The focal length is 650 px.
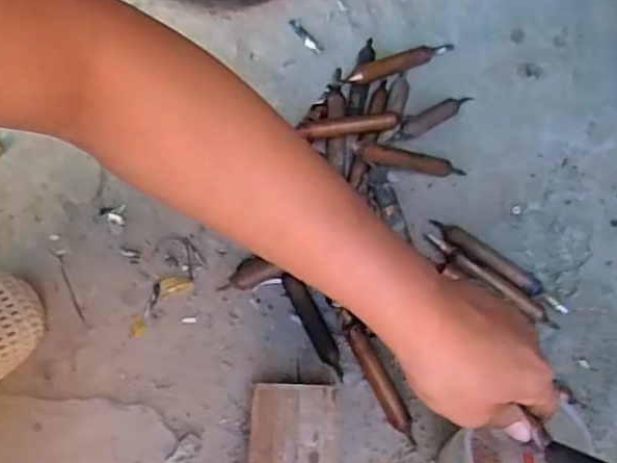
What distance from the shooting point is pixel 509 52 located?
0.694m

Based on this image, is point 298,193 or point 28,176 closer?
point 298,193

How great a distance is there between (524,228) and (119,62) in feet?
1.573

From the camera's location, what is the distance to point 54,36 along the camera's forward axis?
0.255 m

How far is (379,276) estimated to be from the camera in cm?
32.4

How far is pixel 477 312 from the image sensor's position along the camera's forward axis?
14.12 inches

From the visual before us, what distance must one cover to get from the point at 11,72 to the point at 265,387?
345 millimetres

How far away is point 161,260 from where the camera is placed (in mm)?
611

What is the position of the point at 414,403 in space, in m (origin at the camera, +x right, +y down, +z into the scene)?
(0.095, 0.153, 0.579)

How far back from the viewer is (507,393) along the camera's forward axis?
1.180ft

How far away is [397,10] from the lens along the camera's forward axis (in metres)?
0.708

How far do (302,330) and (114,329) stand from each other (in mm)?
170

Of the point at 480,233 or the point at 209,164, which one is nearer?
the point at 209,164

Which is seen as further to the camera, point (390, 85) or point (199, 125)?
point (390, 85)

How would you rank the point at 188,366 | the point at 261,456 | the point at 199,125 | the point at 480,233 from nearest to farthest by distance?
the point at 199,125
the point at 261,456
the point at 188,366
the point at 480,233

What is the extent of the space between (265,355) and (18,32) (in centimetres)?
39.8

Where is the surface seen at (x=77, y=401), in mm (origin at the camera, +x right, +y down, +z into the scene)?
(-200, 147, 558)

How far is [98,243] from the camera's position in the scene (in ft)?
1.983

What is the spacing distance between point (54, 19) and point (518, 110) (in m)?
0.526

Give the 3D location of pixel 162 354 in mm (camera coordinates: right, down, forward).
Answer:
(-131, 110, 580)

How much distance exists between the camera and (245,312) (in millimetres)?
599

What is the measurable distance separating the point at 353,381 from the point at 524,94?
1.137 ft

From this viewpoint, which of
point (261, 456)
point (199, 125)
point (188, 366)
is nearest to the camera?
point (199, 125)
